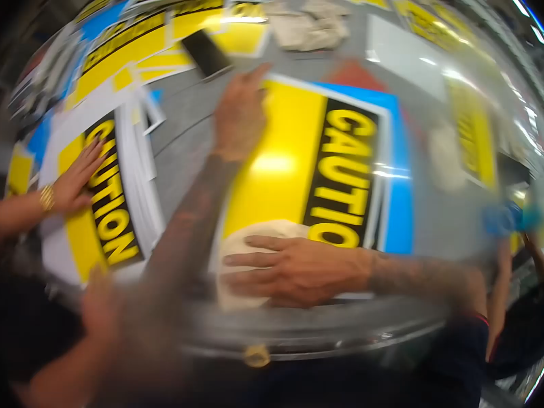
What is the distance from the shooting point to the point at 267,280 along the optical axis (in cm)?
27.5

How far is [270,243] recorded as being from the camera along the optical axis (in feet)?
0.971

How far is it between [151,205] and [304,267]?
26.8 cm

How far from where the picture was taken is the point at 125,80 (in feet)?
1.034

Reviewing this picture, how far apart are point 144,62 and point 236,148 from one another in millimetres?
342

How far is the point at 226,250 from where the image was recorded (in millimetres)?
310

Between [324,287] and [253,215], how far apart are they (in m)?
0.148

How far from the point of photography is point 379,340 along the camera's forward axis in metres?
0.289

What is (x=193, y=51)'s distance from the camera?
0.547 m

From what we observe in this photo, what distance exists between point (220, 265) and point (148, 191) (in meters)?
0.181

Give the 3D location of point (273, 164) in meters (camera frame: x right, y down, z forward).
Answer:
(0.002, -0.061, 0.319)

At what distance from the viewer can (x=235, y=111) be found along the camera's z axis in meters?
0.272

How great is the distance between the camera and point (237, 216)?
31.6 cm

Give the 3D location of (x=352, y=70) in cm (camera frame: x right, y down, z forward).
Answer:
(16.0, -26.8, 33.5)

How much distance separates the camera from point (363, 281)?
244mm

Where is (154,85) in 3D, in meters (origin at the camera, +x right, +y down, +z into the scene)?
(-0.236, -0.239, 0.322)

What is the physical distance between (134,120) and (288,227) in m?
0.352
